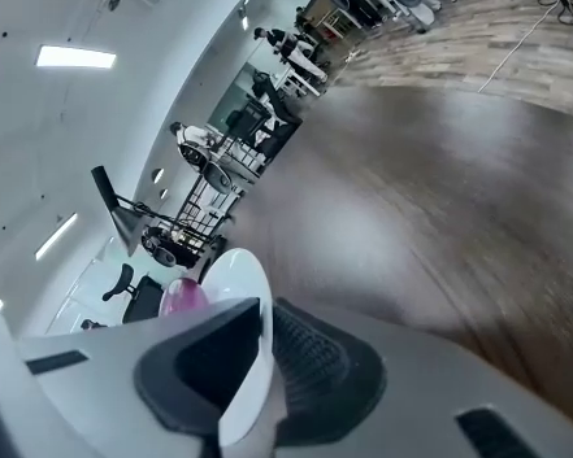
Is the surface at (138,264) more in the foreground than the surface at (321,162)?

no

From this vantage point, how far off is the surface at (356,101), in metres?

0.36

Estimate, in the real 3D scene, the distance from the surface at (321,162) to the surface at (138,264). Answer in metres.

5.15

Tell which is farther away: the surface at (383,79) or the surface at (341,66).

surface at (341,66)

